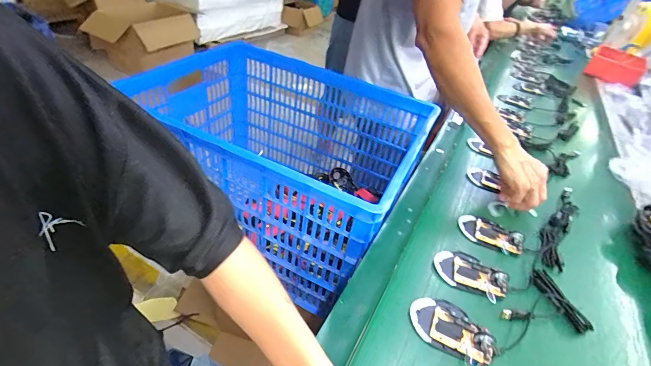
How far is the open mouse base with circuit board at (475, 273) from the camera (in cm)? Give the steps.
Endpoints: (433, 259), (507, 290)
True size ≈ 12.7 cm
Apparent size = √((507 - 433)² + (290 - 259)²) = 80 px
Focal length ≈ 330 px
Depth = focal length × true size / apparent size = 330 × 12.7 / 80 = 52.4 cm
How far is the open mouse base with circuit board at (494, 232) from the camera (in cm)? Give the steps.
Endpoints: (457, 222), (523, 246)
True size ≈ 12.5 cm
Apparent size = √((523 - 457)² + (246 - 222)²) = 70 px
Depth = focal length × true size / apparent size = 330 × 12.5 / 70 = 58.9 cm
